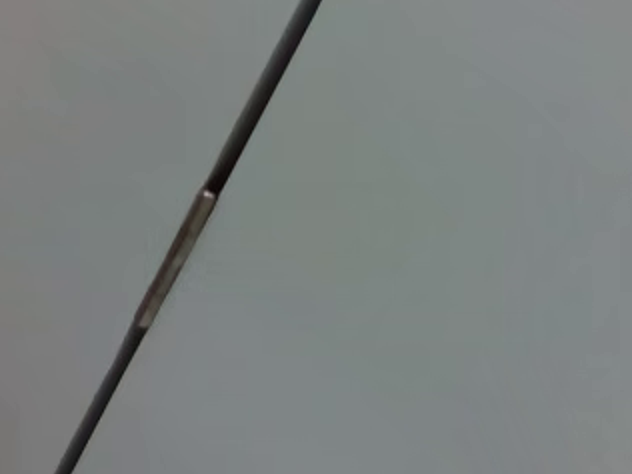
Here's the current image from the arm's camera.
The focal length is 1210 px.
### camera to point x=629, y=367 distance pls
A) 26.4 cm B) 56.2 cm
A

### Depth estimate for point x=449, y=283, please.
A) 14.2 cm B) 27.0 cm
B

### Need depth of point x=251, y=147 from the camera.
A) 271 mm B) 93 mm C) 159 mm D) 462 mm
A

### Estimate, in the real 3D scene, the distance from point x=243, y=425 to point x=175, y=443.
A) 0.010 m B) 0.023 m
B

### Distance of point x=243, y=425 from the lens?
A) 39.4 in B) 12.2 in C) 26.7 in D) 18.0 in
B

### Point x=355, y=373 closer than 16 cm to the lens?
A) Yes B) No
B

